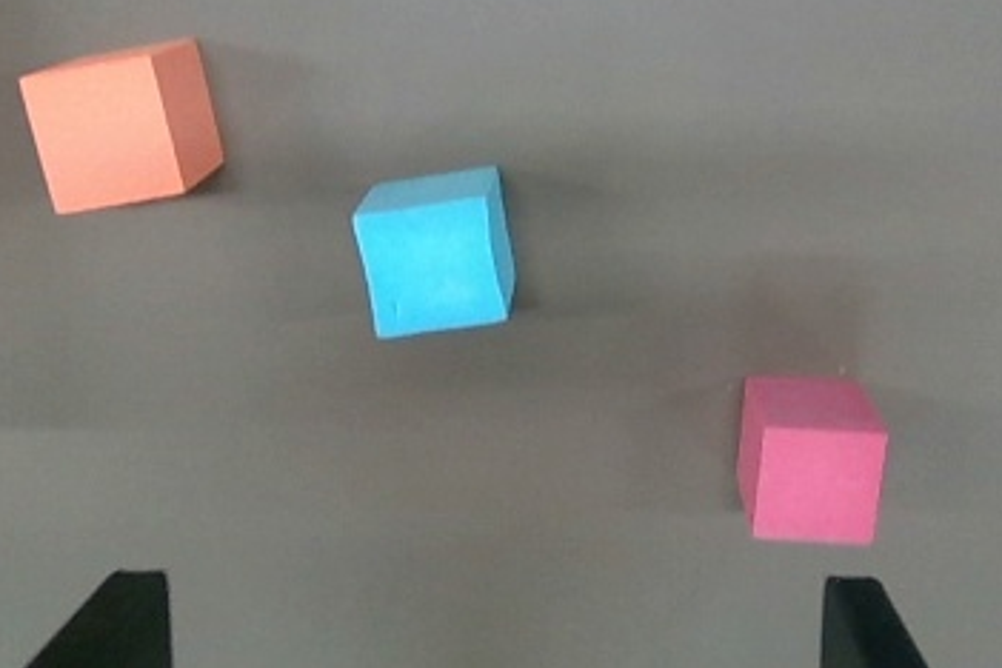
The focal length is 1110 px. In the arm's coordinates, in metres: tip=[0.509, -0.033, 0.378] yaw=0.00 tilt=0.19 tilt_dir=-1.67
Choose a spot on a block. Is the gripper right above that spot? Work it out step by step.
Block: at (432, 235)
Where the gripper would land: (562, 95)
Gap right in the picture ≈ -0.056 m
Gap up in the picture ≈ -0.048 m
Picture right, in the arm's axes = (cos(yaw), sin(yaw)) = (cos(0.00), sin(0.00)) = (1.000, 0.000)
Picture up, in the arm's axes = (-sin(yaw), cos(yaw)) = (0.000, 1.000)
Move = gap right × picture right + gap up × picture up = -0.056 × (1.000, 0.000) + (-0.048) × (0.000, 1.000) = (-0.056, -0.048) m
Target = tip + move = (0.509, -0.033) + (-0.056, -0.048) = (0.453, -0.081) m
Length of the move = √((-0.056)² + (-0.048)²) = 0.074 m
Lined up (within 0.02 m)? 0.074 ≥ 0.02, so no
